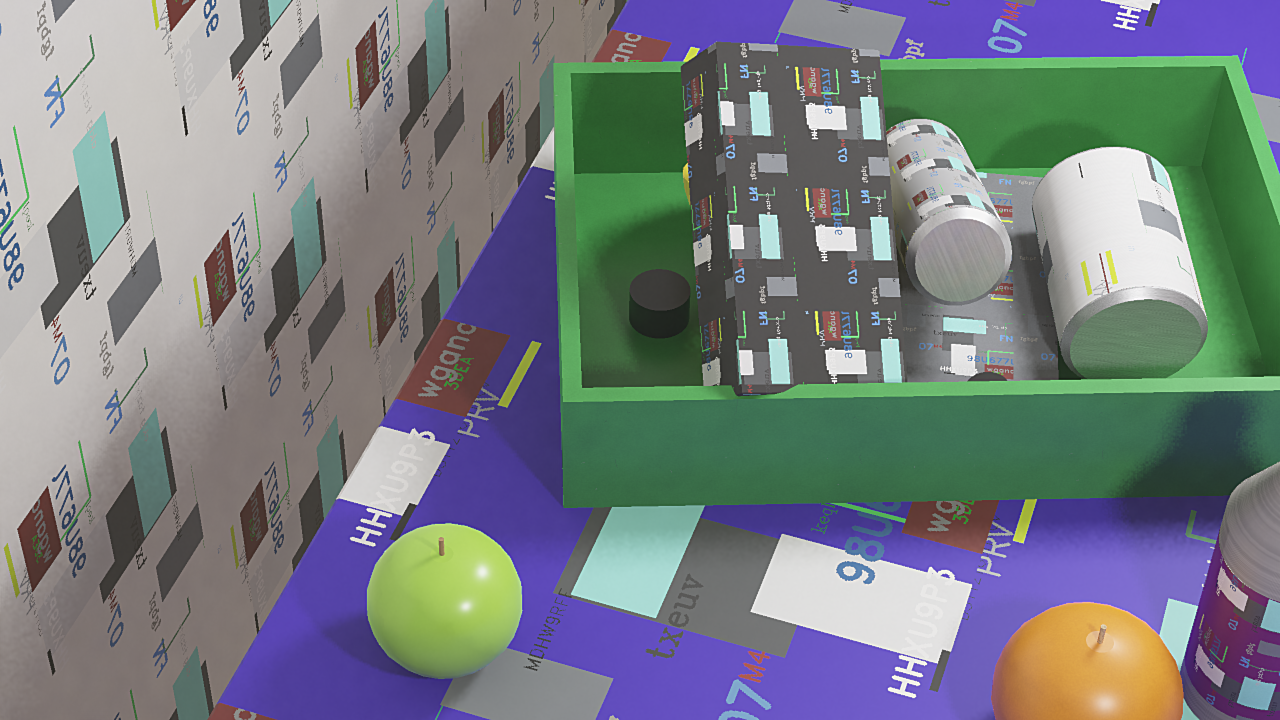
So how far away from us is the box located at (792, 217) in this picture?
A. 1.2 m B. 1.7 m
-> A
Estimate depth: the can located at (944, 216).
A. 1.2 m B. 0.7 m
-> A
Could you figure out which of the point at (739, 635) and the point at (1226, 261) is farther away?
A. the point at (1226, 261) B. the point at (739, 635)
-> A
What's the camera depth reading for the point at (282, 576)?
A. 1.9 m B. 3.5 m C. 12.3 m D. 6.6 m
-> A
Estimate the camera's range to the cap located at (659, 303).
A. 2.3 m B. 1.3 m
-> B
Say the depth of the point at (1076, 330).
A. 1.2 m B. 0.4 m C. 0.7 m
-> A
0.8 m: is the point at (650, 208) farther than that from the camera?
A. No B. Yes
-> B
